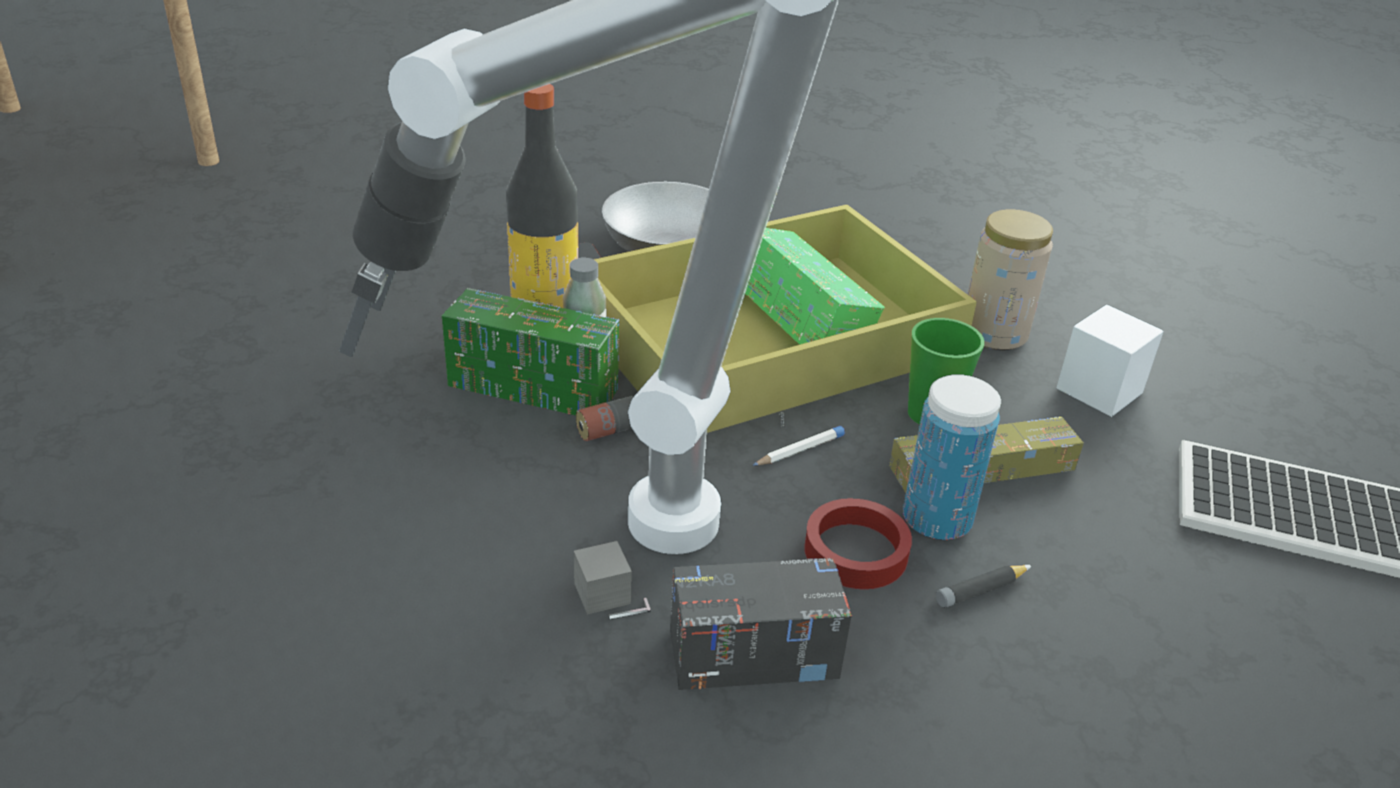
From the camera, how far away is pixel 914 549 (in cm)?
110.8

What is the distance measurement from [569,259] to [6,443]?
0.591 metres

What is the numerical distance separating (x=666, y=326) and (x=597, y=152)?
0.496 metres

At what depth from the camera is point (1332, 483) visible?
1.195 m

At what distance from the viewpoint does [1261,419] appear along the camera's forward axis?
1308 mm

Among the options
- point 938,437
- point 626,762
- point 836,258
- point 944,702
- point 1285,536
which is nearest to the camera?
point 626,762

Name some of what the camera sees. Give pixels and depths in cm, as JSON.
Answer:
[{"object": "cup", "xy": [937, 364], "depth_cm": 120.5}, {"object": "box", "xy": [807, 290], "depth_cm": 132.7}]

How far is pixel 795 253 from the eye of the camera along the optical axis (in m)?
1.385

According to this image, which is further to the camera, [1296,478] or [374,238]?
[1296,478]

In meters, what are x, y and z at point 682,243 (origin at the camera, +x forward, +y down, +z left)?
(1.411, -0.181, 0.021)

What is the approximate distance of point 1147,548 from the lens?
1126 millimetres

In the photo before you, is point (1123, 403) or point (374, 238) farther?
point (1123, 403)

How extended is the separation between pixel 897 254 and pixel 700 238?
0.579 metres

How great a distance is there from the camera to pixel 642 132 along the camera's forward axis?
1850 millimetres

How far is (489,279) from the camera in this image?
4.805 ft

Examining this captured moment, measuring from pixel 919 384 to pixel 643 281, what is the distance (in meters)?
0.368

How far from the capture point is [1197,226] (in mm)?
1686

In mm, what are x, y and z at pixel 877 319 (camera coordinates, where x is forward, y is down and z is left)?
(1329, -84, -201)
